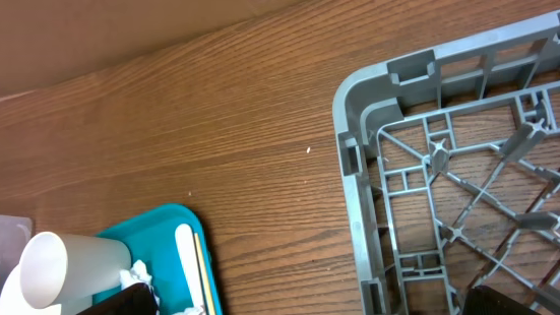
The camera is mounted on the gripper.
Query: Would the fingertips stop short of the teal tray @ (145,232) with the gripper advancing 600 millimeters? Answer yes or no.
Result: No
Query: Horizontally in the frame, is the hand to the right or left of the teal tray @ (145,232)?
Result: Right
